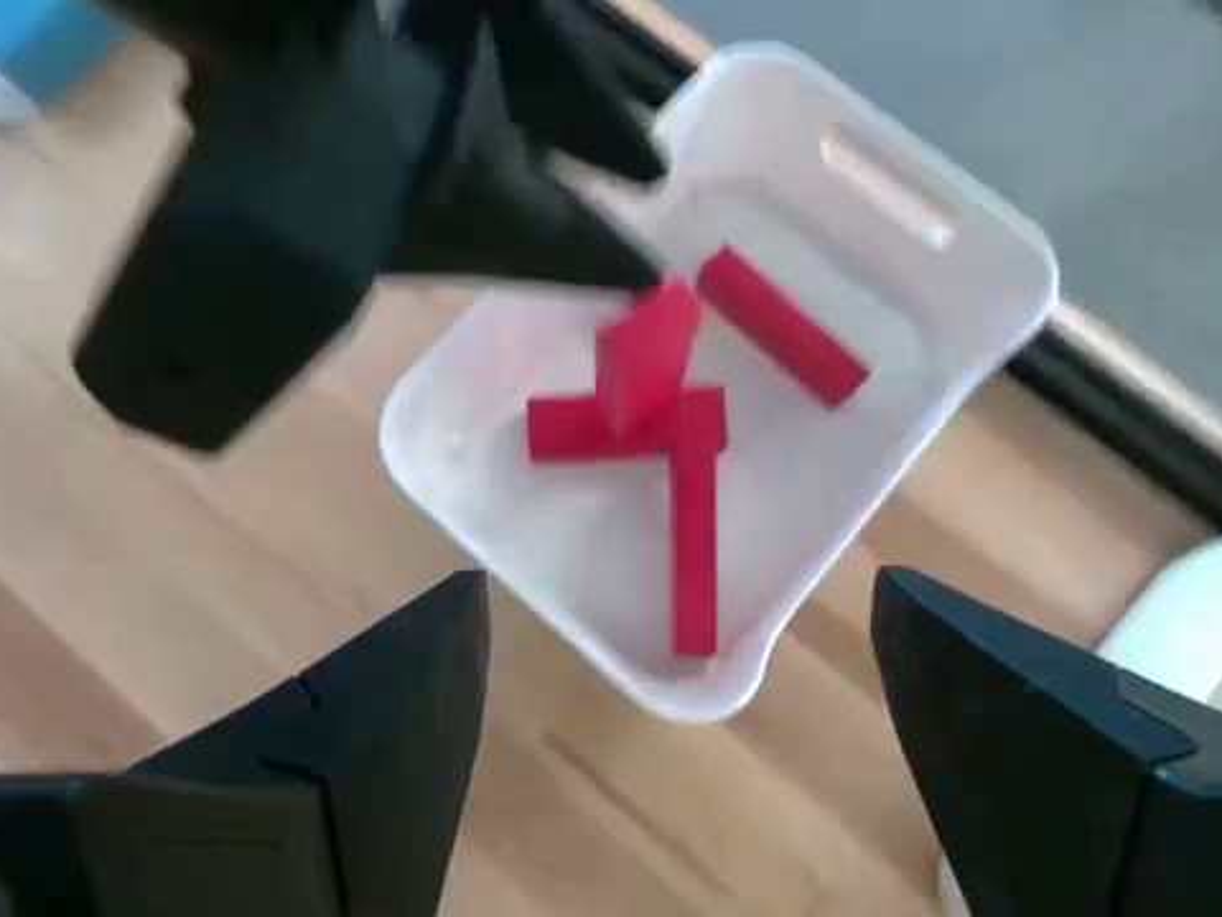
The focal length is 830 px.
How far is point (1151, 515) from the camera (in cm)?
33.4
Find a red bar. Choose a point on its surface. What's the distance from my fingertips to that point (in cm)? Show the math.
Where the fingertips would meet: at (690, 603), depth ≈ 10.9 cm
Red bar: at (757, 306), depth ≈ 32.5 cm
Ahead = object depth - fingertip depth = 32.5 - 10.9 = 21.6 cm
Right of the fingertips ≈ 4.7 cm
Down from the fingertips ≈ -7.9 cm
Total distance = √(ahead² + right² + down²) = √(21.6² + 4.7² + (-7.9)²) = 23.5 cm
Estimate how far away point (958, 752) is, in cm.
8.5
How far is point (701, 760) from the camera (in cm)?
30.7
